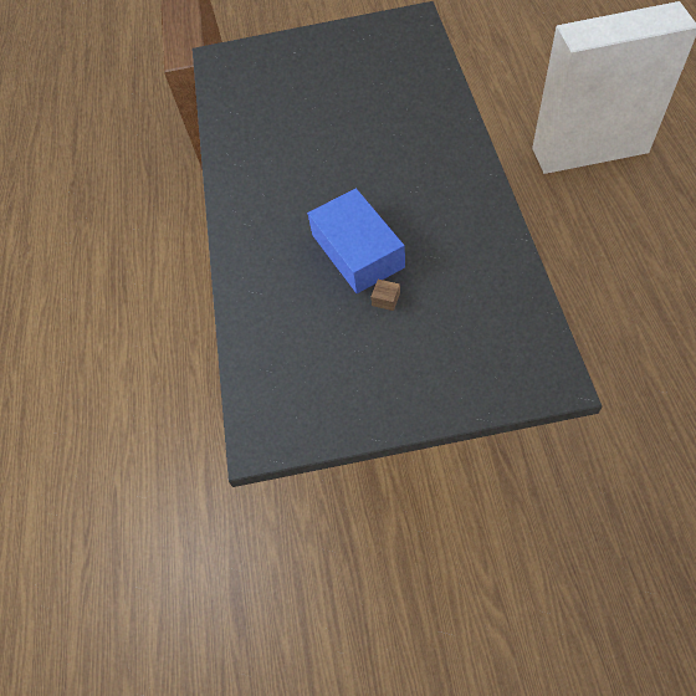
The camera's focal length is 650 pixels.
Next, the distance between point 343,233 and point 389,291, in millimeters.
130 mm
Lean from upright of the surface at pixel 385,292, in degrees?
89 degrees
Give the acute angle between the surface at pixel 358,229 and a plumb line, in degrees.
90 degrees
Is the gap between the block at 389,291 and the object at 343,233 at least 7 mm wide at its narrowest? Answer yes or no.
Yes
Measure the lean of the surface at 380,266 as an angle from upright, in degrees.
1 degree
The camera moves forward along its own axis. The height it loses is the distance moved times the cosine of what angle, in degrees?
31 degrees
